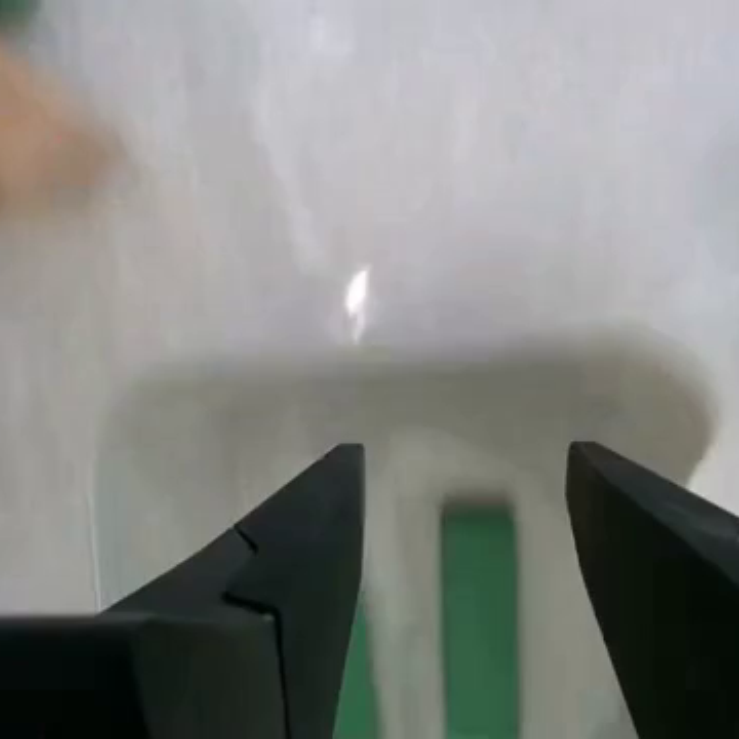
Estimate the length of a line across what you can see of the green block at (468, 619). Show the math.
True size ≈ 2.4 cm
Opposite edges: (443, 620), (517, 619)
Size in pixels = √((517 − 443)² + (620 − 619)²) = 74 px
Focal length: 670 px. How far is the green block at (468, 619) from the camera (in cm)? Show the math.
Depth = focal length × true size ÷ size in pixels = 670 × 2.4 ÷ 74 = 21.7 cm
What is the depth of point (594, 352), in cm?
21.8
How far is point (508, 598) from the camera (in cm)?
21.4
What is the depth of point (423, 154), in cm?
21.8
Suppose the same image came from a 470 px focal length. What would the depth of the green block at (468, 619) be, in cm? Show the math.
Depth = focal length × true size ÷ size in pixels = 470 × 2.4 ÷ 74 = 15.2 cm
